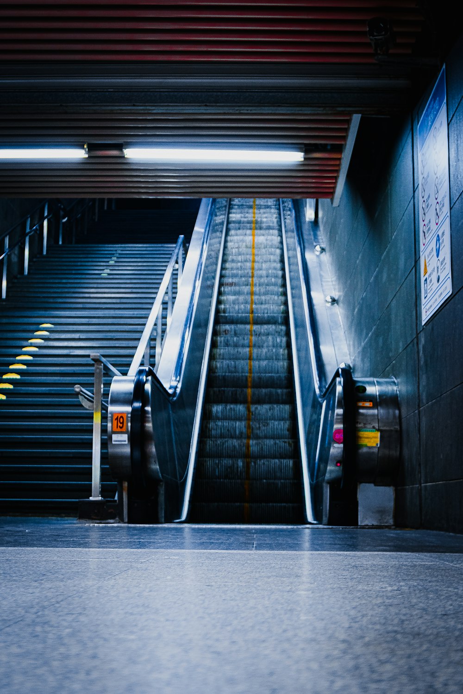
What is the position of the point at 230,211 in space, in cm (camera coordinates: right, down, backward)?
(-1, -288, -1526)

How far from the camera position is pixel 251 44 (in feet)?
16.9

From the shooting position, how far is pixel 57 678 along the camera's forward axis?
1003 millimetres

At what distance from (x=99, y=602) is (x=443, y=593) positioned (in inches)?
35.1

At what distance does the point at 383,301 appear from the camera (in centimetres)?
646

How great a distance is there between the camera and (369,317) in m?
7.20

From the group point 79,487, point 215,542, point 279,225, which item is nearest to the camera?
point 215,542

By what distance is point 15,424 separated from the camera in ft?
25.0

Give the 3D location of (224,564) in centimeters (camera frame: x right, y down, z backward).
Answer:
(-2, 78, -258)

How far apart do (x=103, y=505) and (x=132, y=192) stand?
377cm

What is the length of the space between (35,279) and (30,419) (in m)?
4.50

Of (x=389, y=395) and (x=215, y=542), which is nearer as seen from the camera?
(x=215, y=542)

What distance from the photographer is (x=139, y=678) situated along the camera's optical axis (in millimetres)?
1006

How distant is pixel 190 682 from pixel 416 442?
436cm

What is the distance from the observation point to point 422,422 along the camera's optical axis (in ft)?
16.2

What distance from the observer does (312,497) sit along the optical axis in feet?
22.5

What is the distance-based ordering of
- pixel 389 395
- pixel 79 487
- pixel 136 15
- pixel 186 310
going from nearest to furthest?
1. pixel 136 15
2. pixel 389 395
3. pixel 79 487
4. pixel 186 310

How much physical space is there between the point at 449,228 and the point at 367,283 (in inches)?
125

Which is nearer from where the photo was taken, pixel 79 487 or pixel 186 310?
pixel 79 487

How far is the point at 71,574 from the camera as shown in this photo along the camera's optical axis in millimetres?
2213

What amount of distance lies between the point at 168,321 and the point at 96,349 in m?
1.02

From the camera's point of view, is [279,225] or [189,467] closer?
[189,467]

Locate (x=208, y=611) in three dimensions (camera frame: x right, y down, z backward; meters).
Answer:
(-0.05, 0.58, -1.56)
